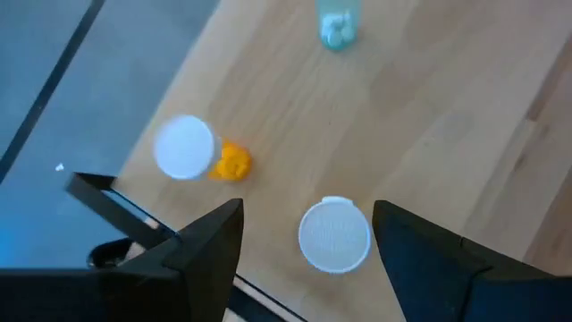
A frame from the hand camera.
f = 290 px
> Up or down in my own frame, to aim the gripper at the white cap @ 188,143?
Up.
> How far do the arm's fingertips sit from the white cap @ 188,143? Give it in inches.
2.3 inches.
